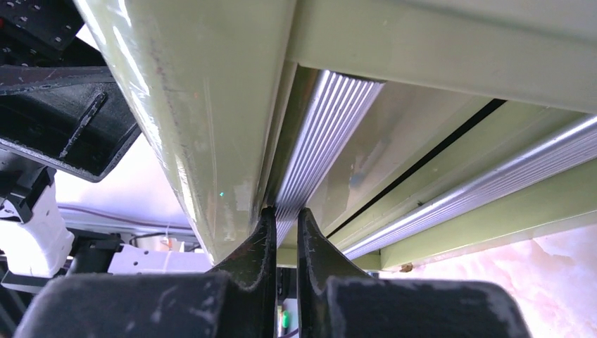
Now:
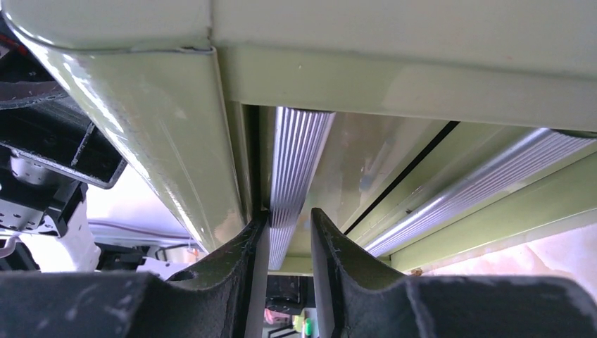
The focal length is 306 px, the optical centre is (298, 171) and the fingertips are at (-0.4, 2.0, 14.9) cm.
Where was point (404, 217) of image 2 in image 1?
[414, 209]
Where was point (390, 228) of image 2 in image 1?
[396, 220]
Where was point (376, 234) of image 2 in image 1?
[378, 227]
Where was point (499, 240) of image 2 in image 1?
[500, 237]
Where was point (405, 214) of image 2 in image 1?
[415, 206]
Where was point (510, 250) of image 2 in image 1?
[513, 246]
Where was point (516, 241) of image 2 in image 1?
[520, 238]
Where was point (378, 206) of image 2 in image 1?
[383, 199]
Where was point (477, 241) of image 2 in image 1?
[474, 238]
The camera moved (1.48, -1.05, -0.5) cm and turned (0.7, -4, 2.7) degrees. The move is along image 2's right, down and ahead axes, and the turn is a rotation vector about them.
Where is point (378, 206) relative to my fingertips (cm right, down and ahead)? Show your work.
Match in image 1: (383, 199)
Lens distortion: small
Without the rotation = (383, 199) rotated by (-0.7, 4, -2.7) degrees = (408, 199)
Disparity in x = 408 - 378 = 30 px
Pixels from centre = 408 - 298 = 110 px
Depth = (focal length * move right - pixels from centre * move ahead) / disparity = (306 * 1.48 - 110 * (-0.5)) / 30 = (452.88 - (-55)) / 30 = 507.88 / 30 = 16.9 cm
Right of the camera = (x - centre x) * depth / focal length = (378 - 298) * 16.9 / 306 = 4.4 cm
Down from the camera = (y - centre y) * depth / focal length = (206 - 171) * 16.9 / 306 = 1.9 cm
From the fingertips = (right, down, depth) - fingertips = (4.4, 1.9, 16.9) - (-0.4, 2.0, 14.9) = (4.8, -0.1, 2.0) cm
If I closed now, would that point be between the fingertips? maybe
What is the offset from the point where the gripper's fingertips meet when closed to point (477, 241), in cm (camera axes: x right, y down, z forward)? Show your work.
Match in image 1: (474, 238)
Lens distortion: small
Without the rotation = (474, 238) rotated by (-0.7, 4, -2.7) degrees = (507, 236)
Disparity in x = 507 - 477 = 30 px
Pixels from centre = 507 - 298 = 209 px
Depth = (focal length * move right - pixels from centre * move ahead) / disparity = (306 * 1.48 - 209 * (-0.5)) / 30 = (452.88 - (-104.5)) / 30 = 557.38 / 30 = 18.6 cm
Right of the camera: about 11.0 cm
Down from the camera: about 4.4 cm
From the fingertips = (right, down, depth) - fingertips = (11.0, 4.4, 18.6) - (-0.4, 2.0, 14.9) = (11.4, 2.4, 3.7) cm
If I closed now, would that point be between the fingertips? no
